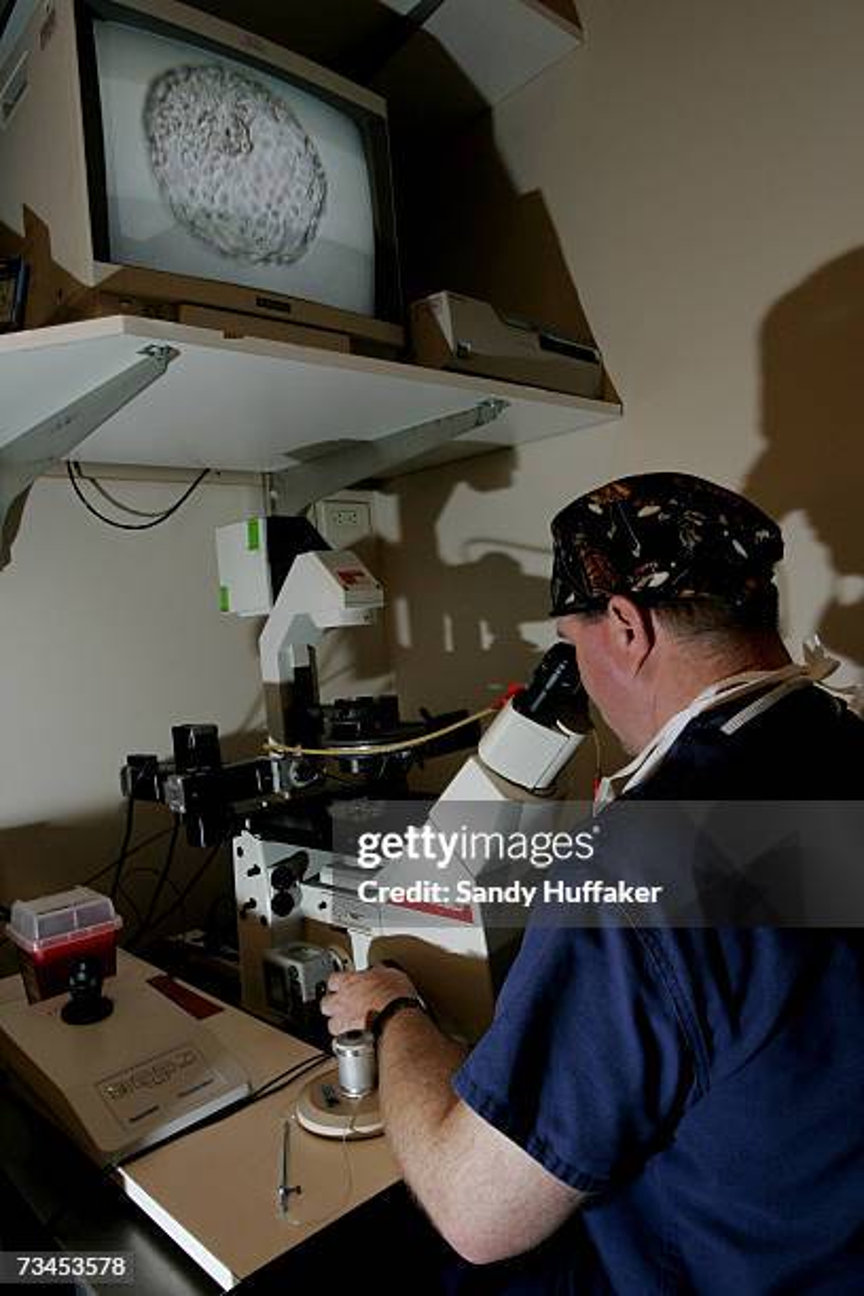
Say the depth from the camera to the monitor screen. 1.105 meters
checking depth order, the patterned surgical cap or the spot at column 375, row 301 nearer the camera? the patterned surgical cap
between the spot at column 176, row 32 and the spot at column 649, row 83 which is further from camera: the spot at column 649, row 83
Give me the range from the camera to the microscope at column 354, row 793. 1.251 meters
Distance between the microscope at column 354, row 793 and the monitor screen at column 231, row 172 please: 0.753 meters
